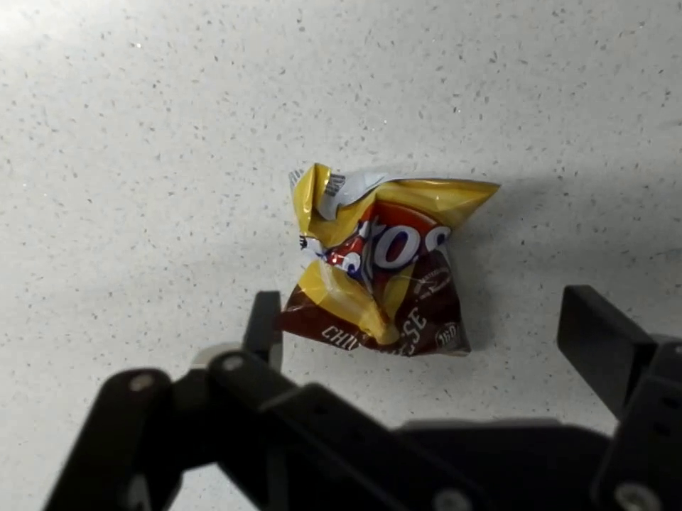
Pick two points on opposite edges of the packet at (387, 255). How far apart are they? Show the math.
Actual size ≈ 8.4 cm
Endpoints: (378, 350), (396, 179)
Size in pixels = sqrt((396 - 378)^2 + (350 - 179)^2) = 172 px
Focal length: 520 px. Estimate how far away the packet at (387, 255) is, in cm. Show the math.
Distance = focal length * actual size / size in pixels = 520 * 8.4 / 172 = 25.4 cm
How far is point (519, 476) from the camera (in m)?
0.084
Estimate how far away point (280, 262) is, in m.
0.298
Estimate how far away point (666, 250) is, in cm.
27.4
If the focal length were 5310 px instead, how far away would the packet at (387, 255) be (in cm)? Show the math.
Distance = focal length * actual size / size in pixels = 5310 * 8.4 / 172 = 259.3 cm
